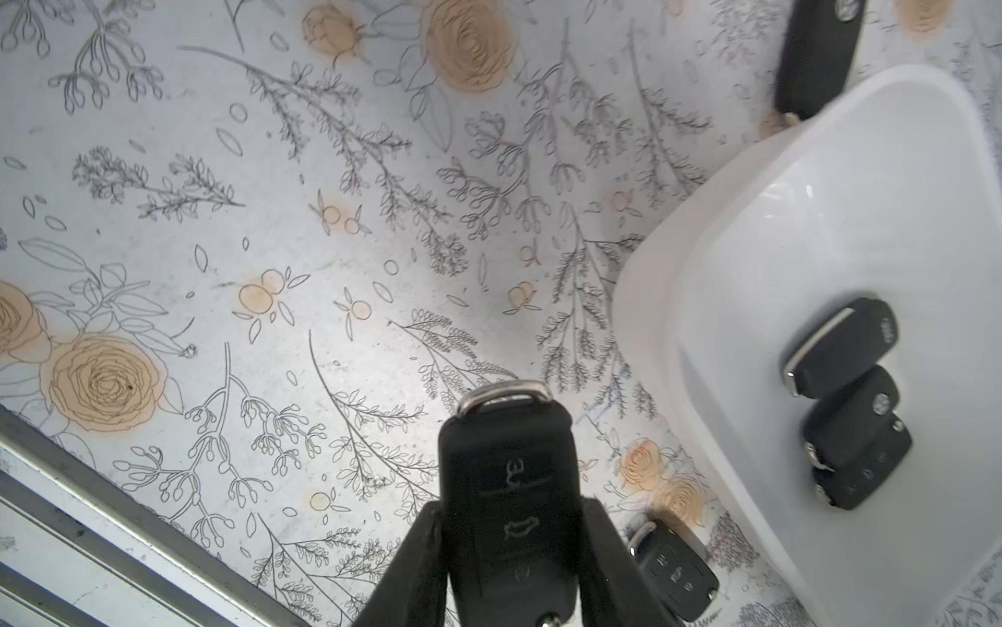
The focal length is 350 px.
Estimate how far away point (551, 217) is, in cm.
17.4
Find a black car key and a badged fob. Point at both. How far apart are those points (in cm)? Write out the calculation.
Black car key: pixel (506, 442), depth ≈ 7.5 cm
Badged fob: pixel (854, 338), depth ≈ 20.0 cm
Offset across the image ≈ 19.8 cm
Depth offset = 20.0 − 7.5 = 12.5 cm
Distance = √(offset across the image² + depth offset²) = √(19.8² + 12.5²) = 23.4 cm
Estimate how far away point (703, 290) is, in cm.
19.5
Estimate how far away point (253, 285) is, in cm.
15.0
